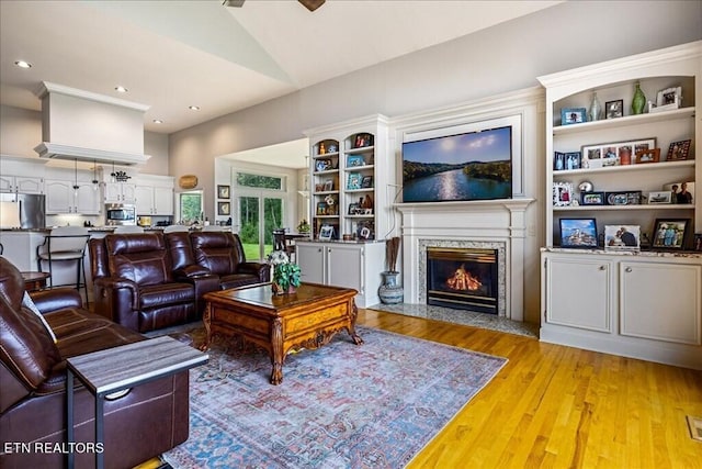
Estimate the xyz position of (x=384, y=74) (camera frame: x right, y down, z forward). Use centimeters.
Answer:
(49, -235, 541)

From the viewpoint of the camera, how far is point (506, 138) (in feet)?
13.7

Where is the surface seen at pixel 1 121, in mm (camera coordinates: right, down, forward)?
(-6808, -2202, 7176)

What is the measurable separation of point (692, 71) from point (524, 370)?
281cm

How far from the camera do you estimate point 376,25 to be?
4875 mm

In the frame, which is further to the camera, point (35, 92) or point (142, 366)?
point (35, 92)

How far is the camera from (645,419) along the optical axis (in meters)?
2.14

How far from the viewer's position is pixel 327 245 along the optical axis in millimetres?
5352

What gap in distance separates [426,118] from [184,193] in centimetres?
666

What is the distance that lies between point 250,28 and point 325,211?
2980mm

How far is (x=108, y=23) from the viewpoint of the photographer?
174 inches

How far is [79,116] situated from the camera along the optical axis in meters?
6.45

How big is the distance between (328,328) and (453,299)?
2.31 metres

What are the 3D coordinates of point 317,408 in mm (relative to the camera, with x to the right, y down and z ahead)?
(-207, 1072, 2277)

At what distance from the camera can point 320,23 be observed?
5.07 metres

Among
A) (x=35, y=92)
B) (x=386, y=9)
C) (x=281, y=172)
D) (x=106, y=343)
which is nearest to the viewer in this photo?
(x=106, y=343)

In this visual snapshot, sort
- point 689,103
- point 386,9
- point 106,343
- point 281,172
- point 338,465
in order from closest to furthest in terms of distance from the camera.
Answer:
point 338,465
point 106,343
point 689,103
point 386,9
point 281,172

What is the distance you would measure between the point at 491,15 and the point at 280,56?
3.20m

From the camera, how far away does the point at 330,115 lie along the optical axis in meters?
6.07

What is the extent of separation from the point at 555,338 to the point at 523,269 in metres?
0.96

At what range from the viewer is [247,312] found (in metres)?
2.87

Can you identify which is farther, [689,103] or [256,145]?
[256,145]

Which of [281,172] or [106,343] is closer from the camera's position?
[106,343]
